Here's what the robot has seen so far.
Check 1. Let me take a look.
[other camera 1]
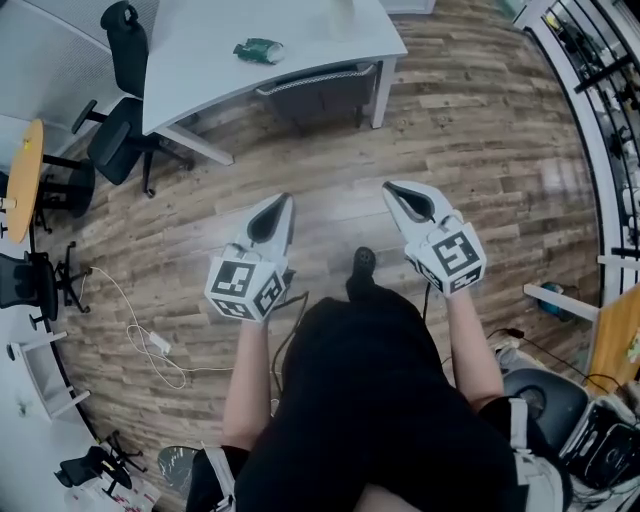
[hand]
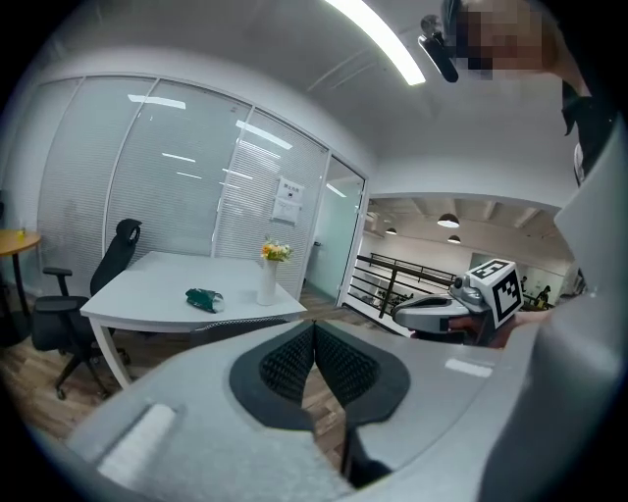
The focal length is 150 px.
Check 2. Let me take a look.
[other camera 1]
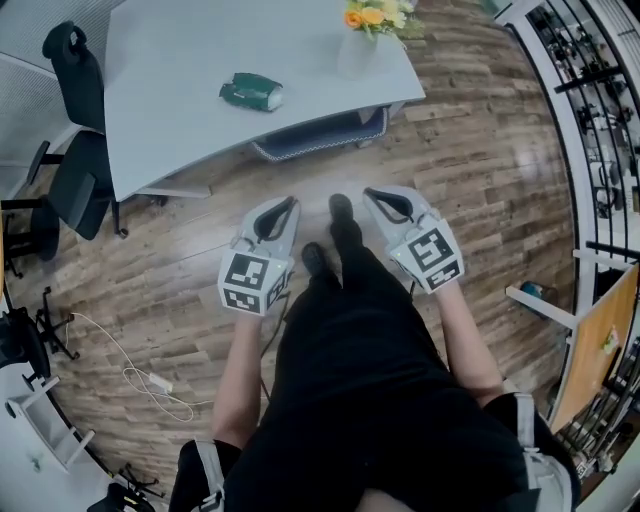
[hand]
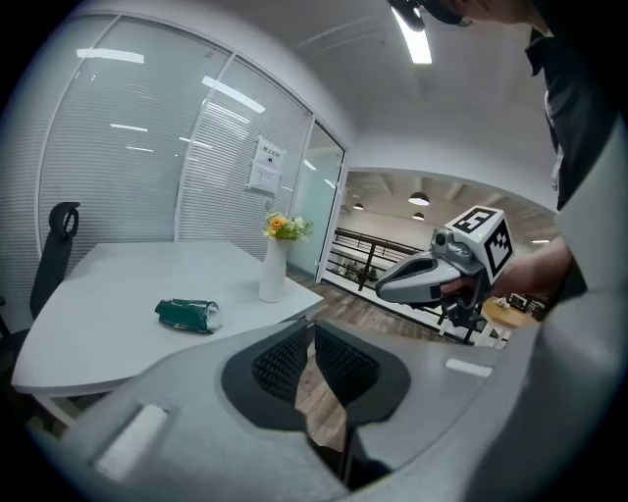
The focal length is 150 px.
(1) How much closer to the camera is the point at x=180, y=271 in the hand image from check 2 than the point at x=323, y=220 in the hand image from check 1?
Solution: 2.5 metres.
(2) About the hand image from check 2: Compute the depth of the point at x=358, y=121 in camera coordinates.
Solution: About 2.3 metres.
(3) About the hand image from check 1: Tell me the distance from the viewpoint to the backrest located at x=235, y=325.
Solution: About 0.5 metres.
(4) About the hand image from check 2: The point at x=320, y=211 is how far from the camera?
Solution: About 2.6 metres.
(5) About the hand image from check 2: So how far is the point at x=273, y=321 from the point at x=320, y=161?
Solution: About 2.7 metres.
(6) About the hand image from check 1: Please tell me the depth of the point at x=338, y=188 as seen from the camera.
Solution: About 2.7 metres.
